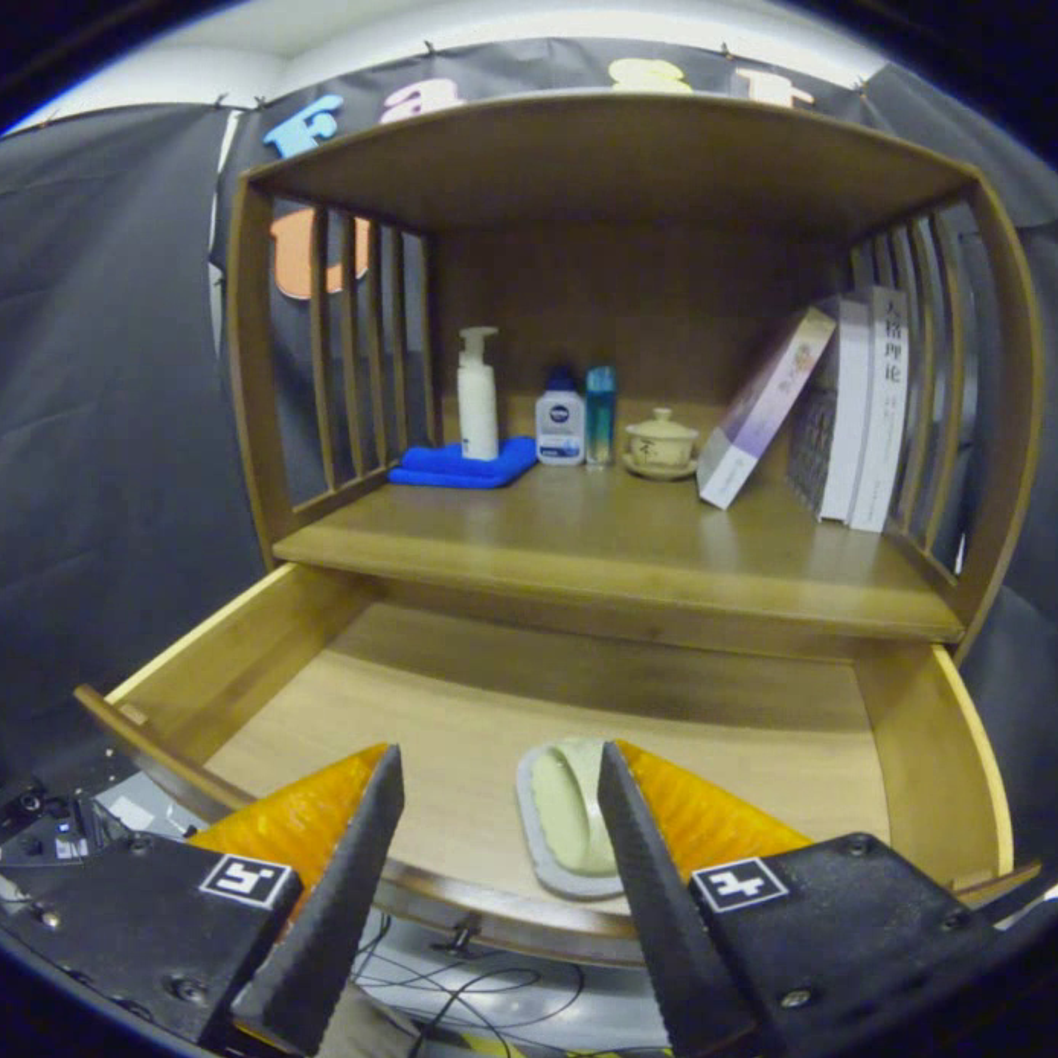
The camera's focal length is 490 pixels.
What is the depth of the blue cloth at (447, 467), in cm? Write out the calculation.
Physical span: about 16.7 cm
Edge pixels: (388, 473), (536, 460)
Span in pixels = sqrt((536 - 388)^2 + (473 - 460)^2) = 149 px
Distance from the camera = focal length * physical span / span in pixels = 490 * 16.7 / 149 = 54.9 cm
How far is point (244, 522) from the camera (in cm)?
114.7
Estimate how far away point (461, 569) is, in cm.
33.1
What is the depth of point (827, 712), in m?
0.305
